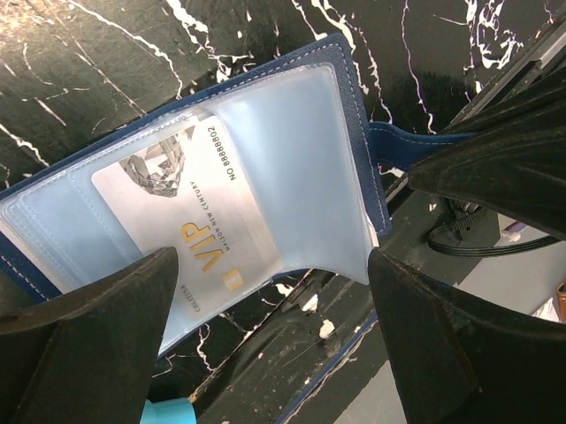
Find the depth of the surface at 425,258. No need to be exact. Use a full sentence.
In this image, the depth of the surface at 425,258 is roughly 27 centimeters.
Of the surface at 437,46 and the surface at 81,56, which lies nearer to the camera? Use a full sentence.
Between the surface at 437,46 and the surface at 81,56, the one more in the foreground is the surface at 81,56.
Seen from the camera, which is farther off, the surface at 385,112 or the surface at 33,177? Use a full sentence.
Comparing how far the surface at 385,112 and the surface at 33,177 are from the camera, the farther is the surface at 385,112.
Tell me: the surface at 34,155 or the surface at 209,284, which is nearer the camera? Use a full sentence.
The surface at 34,155 and the surface at 209,284 differ in depth, and the closer of them is the surface at 34,155.
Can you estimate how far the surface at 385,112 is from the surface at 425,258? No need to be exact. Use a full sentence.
The surface at 425,258 and the surface at 385,112 sit about 13 centimeters from each other.
